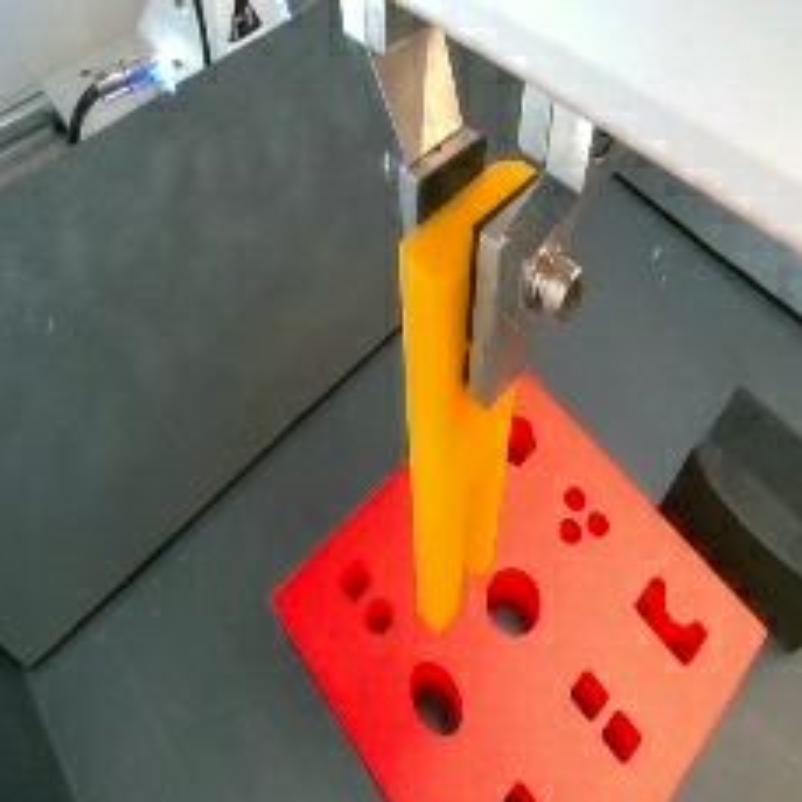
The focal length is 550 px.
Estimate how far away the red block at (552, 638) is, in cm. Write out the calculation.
Real size ≈ 22.7 cm
Edge pixels: (385, 790), (670, 532)
Size in pixels = √((670 - 385)² + (790 - 532)²) = 384 px
Depth = focal length · real size / size in pixels = 550 · 22.7 / 384 = 32.5 cm
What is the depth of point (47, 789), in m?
0.34
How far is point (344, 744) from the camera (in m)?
0.37
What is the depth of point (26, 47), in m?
0.61
